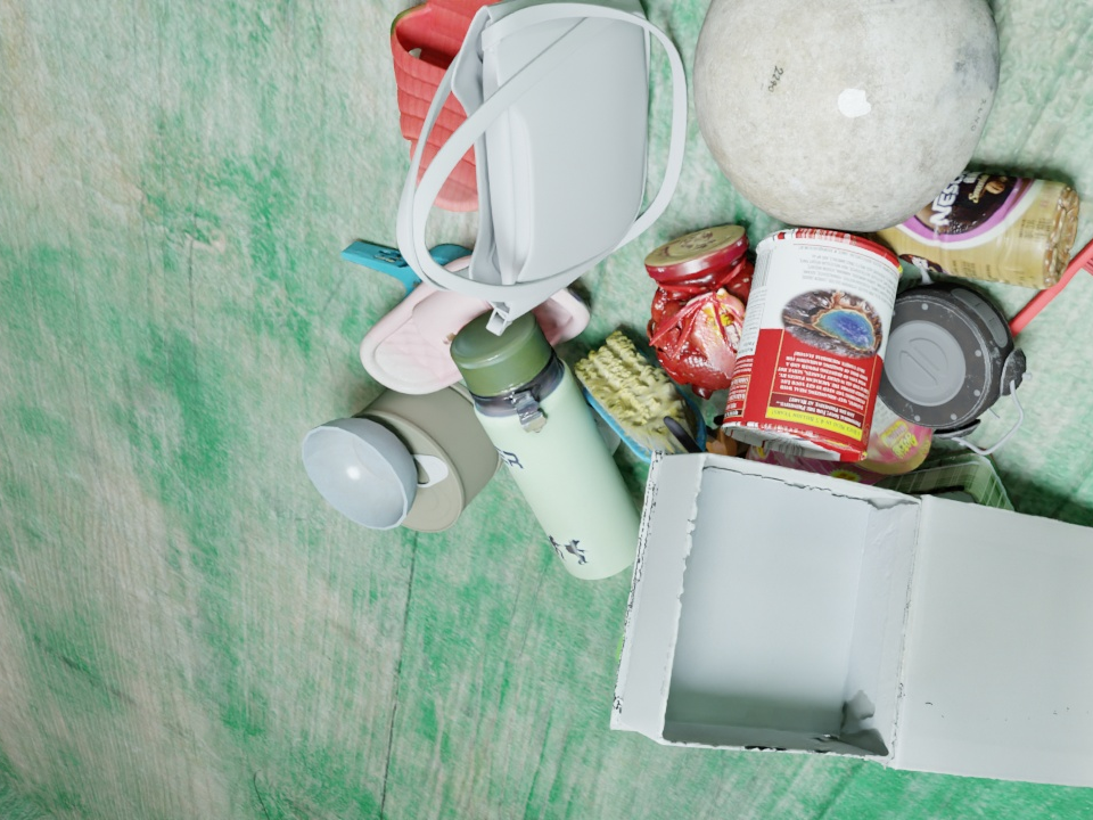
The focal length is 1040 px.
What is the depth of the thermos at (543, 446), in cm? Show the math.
Edge pixels: (479, 315), (623, 569)
True span across the view ≈ 22.1 cm
Apparent span = √((623 - 479)² + (569 - 315)²) = 292 px
Distance = focal length · true span / apparent span = 1040 · 22.1 / 292 = 78.7 cm
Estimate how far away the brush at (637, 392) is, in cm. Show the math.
Edge pixels: (605, 339), (701, 451)
True span across the view ≈ 10.7 cm
Apparent span = √((701 - 605)² + (451 - 339)²) = 148 px
Distance = focal length · true span / apparent span = 1040 · 10.7 / 148 = 75.2 cm
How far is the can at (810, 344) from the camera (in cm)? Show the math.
Edge pixels: (835, 230), (791, 453)
True span across the view ≈ 13.4 cm
Apparent span = √((835 - 791)² + (453 - 230)²) = 227 px
Distance = focal length · true span / apparent span = 1040 · 13.4 / 227 = 61.4 cm
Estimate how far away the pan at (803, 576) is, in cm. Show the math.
Edge pixels: (630, 599), (934, 600)
True span across the view ≈ 21.5 cm
Apparent span = √((934 - 630)² + (600 - 599)²) = 304 px
Distance = focal length · true span / apparent span = 1040 · 21.5 / 304 = 73.6 cm
